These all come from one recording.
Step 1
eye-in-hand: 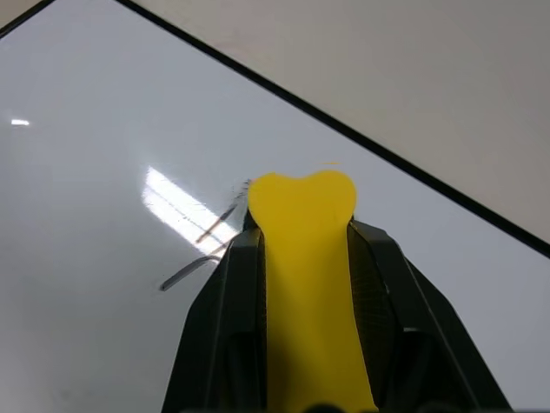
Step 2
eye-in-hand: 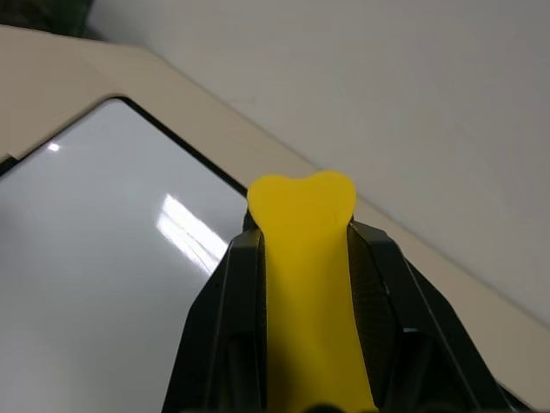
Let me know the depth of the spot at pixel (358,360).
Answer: 3.4 in
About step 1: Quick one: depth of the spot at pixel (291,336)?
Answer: 3.5 in
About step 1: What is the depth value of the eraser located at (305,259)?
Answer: 3.8 in
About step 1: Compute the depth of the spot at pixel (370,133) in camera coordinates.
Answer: 5.5 in
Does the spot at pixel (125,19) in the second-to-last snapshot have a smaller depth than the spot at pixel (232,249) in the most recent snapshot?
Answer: no
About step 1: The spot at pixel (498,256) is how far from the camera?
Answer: 4.6 in
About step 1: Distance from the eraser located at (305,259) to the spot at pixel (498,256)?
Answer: 2.8 in
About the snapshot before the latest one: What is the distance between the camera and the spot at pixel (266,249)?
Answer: 3.8 in
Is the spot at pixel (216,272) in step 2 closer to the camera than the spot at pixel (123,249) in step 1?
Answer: yes
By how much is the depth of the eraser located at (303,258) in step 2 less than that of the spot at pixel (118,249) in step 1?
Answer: 1.1 in
